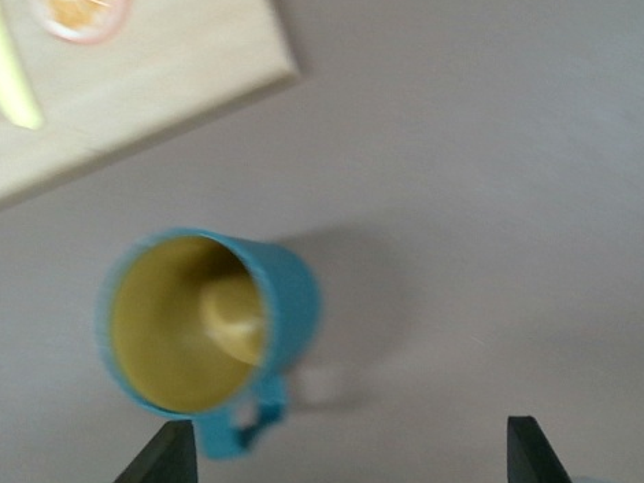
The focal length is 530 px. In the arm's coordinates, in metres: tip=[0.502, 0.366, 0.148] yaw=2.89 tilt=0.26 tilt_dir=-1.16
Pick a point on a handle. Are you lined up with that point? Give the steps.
Handle: at (224, 441)
Spot straight below the gripper: (408, 359)
Gap right in the image ≈ -0.078 m
Gap up in the image ≈ -0.028 m
Image right, in the arm's axes = (cos(yaw), sin(yaw)) = (cos(2.89), sin(2.89)) = (-0.969, 0.249)
Image up, in the arm's axes = (-sin(yaw), cos(yaw)) = (-0.249, -0.969)
Move = gap right × image right + gap up × image up = -0.078 × (-0.969, 0.249) + (-0.028) × (-0.249, -0.969) = (0.083, 0.008) m
Target = tip + move = (0.502, 0.366) + (0.083, 0.008) = (0.585, 0.374) m
Distance to move = √(0.083² + 0.008²) = 0.083 m
Lined up (within 0.02 m)? 0.083 ≥ 0.02, so no
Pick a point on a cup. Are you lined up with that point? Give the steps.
Cup: at (208, 313)
Spot straight below the gripper: (408, 359)
Gap right in the image ≈ -0.116 m
Gap up in the image ≈ 0.028 m
Image right, in the arm's axes = (cos(yaw), sin(yaw)) = (cos(2.89), sin(2.89)) = (-0.969, 0.249)
Image up, in the arm's axes = (-sin(yaw), cos(yaw)) = (-0.249, -0.969)
Move = gap right × image right + gap up × image up = -0.116 × (-0.969, 0.249) + 0.028 × (-0.249, -0.969) = (0.105, -0.056) m
Target = tip + move = (0.502, 0.366) + (0.105, -0.056) = (0.607, 0.310) m
Distance to move = √(0.105² + (-0.056)²) = 0.119 m
Lined up (within 0.02 m)? 0.119 ≥ 0.02, so no
